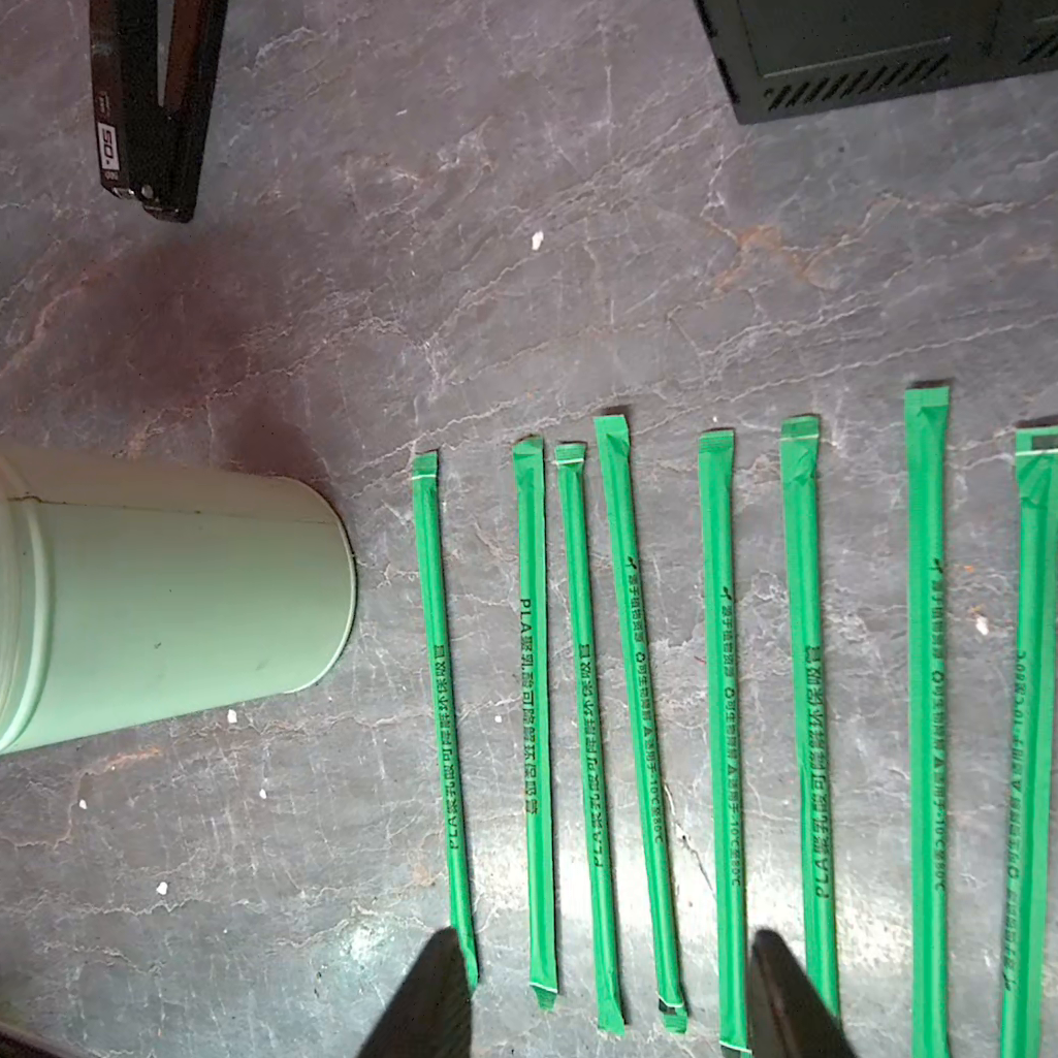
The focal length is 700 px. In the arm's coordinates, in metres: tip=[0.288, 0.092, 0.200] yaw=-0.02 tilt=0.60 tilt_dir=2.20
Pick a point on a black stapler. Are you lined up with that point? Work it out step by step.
Black stapler: pixel (153, 119)
Spot straight below the gripper: (802, 725)
Error right in the image: about -0.320 m
Error up in the image: about 0.273 m
Image right, in the arm's axes = (cos(yaw), sin(yaw)) = (cos(-0.02), sin(-0.02)) = (1.000, -0.020)
Image up, in the arm's axes = (-sin(yaw), cos(yaw)) = (0.020, 1.000)
Move = error right * image right + error up * image up = -0.320 * (1.000, -0.020) + 0.273 * (0.020, 1.000) = (-0.315, 0.279) m
New position = tip + move = (0.288, 0.092) + (-0.315, 0.279) = (-0.027, 0.371) m
Length of the move = sqrt((-0.315)^2 + 0.279^2) = 0.421 m
Lined up (within 0.02 m)? 0.421 >= 0.02, so no
